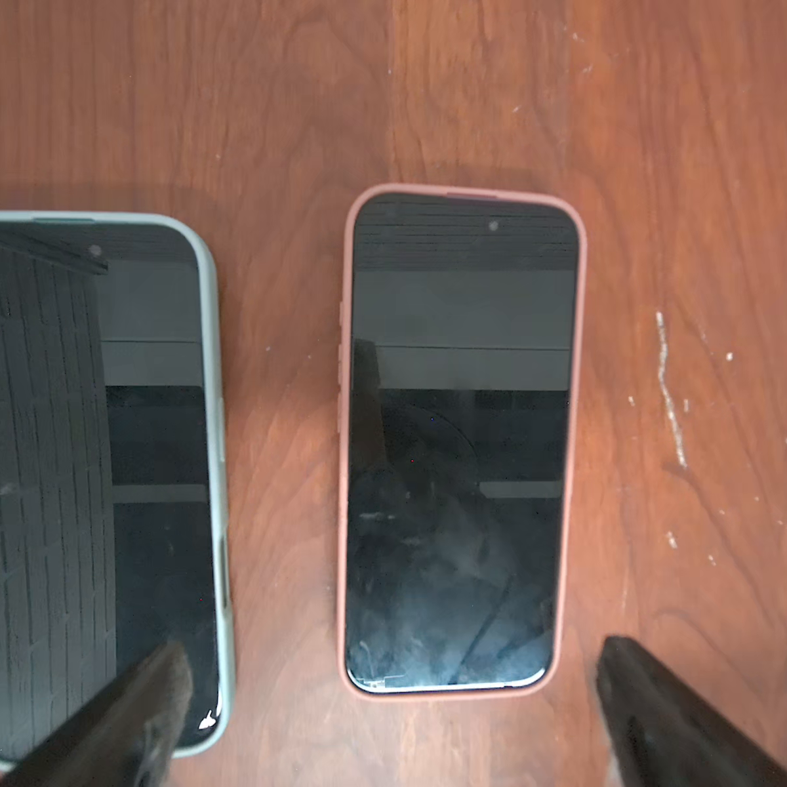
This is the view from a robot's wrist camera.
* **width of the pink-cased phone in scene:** 3.1 in.
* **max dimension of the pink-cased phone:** 6.3 in.
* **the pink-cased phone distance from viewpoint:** 5.4 in.
